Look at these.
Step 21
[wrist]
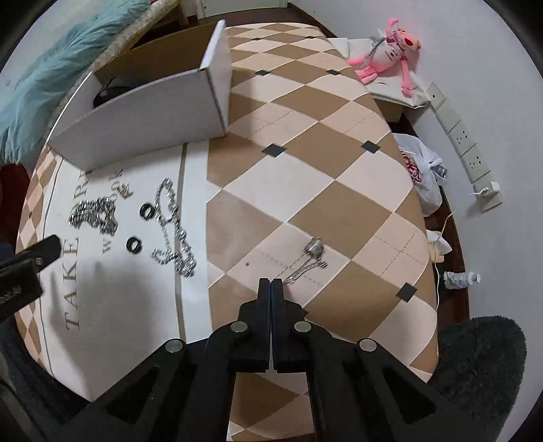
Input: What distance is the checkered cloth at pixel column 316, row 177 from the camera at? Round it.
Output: 6 inches
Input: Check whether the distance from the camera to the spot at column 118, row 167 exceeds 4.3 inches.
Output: yes
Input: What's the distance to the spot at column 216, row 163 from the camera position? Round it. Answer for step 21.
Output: 6 inches
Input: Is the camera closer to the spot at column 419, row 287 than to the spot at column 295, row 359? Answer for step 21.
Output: no
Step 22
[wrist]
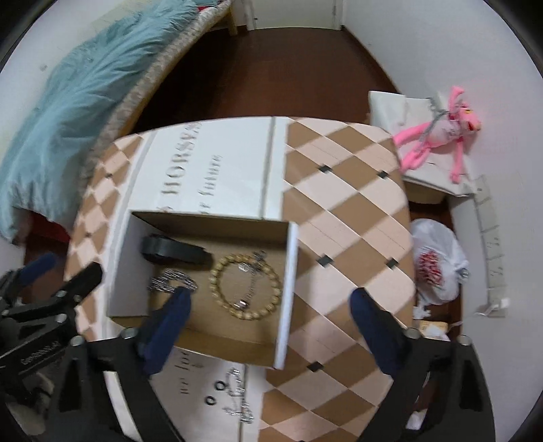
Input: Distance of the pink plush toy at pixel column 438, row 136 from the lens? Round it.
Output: 19 inches
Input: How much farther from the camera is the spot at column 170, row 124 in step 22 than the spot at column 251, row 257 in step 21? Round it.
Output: 32 inches
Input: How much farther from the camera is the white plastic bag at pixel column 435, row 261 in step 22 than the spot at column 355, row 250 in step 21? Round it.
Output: 12 inches
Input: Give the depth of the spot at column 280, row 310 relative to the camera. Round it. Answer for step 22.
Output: 8 inches
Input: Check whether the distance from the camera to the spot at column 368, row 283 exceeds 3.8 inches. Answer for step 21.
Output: yes
